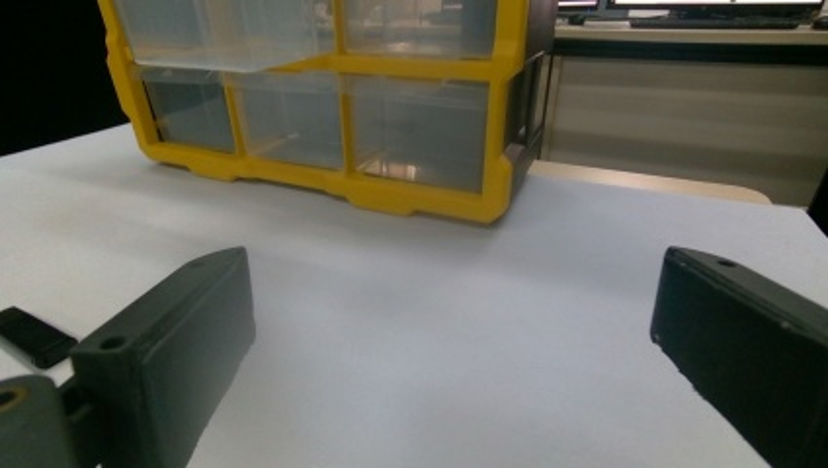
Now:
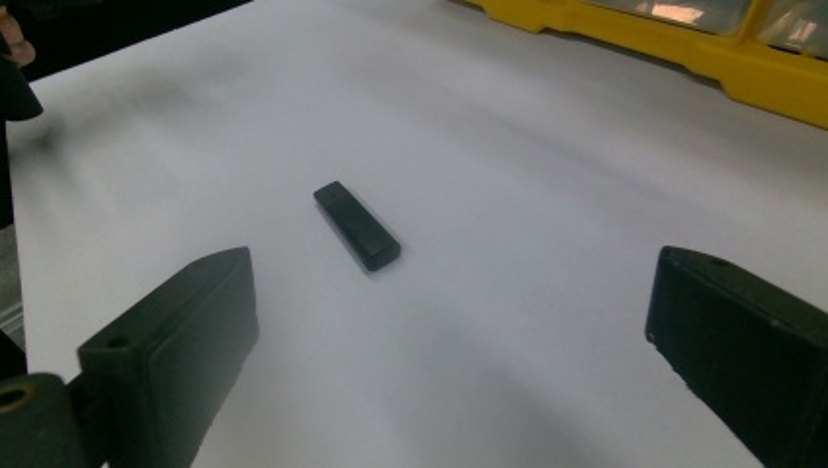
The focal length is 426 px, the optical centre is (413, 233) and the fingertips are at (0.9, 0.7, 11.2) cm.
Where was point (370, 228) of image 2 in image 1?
[44, 333]
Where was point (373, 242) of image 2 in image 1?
[46, 343]
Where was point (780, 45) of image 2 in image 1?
[369, 173]
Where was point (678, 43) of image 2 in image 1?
[316, 177]
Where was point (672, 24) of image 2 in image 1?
[309, 166]
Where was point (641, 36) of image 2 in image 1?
[295, 175]
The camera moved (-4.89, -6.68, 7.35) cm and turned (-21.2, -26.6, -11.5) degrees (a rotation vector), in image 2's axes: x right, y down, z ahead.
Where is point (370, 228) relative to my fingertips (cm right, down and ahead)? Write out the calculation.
In image 1: (44, 333)
Lens distortion: small
Without the rotation = (44, 333) rotated by (21.2, 26.6, 11.5) degrees = (308, 125)
Disparity in y = 125 - 228 = -103 px
Pixels from centre = 125 - 233 = -108 px
Depth = (focal length * move down - pixels from centre * move ahead) / disparity = (426 * (-6.68) - (-108) * 7.35) / (-103) = (-2845.68 - (-793.8)) / (-103) = -2051.88 / (-103) = 19.9 cm
Right of the camera = (x - centre x) * depth / focal length = (370 - 413) * 19.9 / 426 = -2.0 cm
Down from the camera = (y - centre y) * depth / focal length = (228 - 233) * 19.9 / 426 = -0.2 cm
From the fingertips = (right, down, depth) - fingertips = (-2.0, -0.2, 19.9) - (0.9, 0.7, 11.2) = (-2.9, -0.9, 8.7) cm
Is that point where the fingertips would close? no
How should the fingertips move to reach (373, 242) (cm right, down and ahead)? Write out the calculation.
In image 1: (46, 343)
Lens distortion: small
Without the rotation = (46, 343) rotated by (21.2, 26.6, 11.5) degrees = (309, 133)
Disparity in y = 133 - 242 = -109 px
Pixels from centre = 133 - 233 = -100 px
Depth = (focal length * move down - pixels from centre * move ahead) / disparity = (426 * (-6.68) - (-100) * 7.35) / (-109) = (-2845.68 - (-735)) / (-109) = -2110.68 / (-109) = 19.4 cm
Right of the camera = (x - centre x) * depth / focal length = (373 - 413) * 19.4 / 426 = -1.8 cm
Down from the camera = (y - centre y) * depth / focal length = (242 - 233) * 19.4 / 426 = 0.4 cm
From the fingertips = (right, down, depth) - fingertips = (-1.8, 0.4, 19.4) - (0.9, 0.7, 11.2) = (-2.7, -0.3, 8.2) cm
Is that point where the fingertips would close? no
